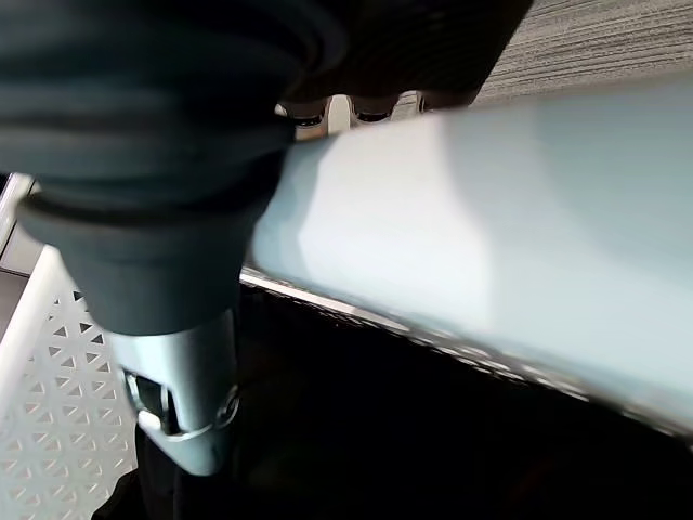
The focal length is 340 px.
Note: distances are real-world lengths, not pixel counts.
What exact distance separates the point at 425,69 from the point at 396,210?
0.059 m

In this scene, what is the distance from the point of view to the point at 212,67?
0.042 metres

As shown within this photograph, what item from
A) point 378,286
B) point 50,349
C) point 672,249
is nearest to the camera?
point 672,249

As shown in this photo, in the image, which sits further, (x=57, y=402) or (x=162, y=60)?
(x=57, y=402)

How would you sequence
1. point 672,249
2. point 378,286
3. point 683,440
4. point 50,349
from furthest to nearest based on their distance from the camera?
point 50,349 > point 683,440 > point 378,286 > point 672,249

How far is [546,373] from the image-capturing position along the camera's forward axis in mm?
46

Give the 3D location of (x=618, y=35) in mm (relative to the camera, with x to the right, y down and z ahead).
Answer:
(473, -393, 549)

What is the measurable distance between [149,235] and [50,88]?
0.064 feet

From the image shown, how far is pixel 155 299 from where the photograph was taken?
54 mm

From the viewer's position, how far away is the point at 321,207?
2.17 inches

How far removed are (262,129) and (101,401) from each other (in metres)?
0.191

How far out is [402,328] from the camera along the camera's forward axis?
10.3 centimetres

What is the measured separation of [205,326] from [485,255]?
4.7 cm

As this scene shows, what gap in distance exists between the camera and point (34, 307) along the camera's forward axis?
0.156 meters

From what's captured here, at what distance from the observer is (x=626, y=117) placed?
0.035 metres

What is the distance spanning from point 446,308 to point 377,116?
3.51 inches

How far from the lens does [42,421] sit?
0.166 metres

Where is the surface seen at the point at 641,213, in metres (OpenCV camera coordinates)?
(0.032, -0.006, 0.035)

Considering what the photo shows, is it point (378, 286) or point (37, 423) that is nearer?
point (378, 286)

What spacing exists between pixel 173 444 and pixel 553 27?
863 millimetres

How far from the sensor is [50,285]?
0.157 m

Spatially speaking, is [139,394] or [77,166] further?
[139,394]

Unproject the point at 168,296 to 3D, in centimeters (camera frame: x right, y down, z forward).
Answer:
(-2.6, 0.3, 5.5)
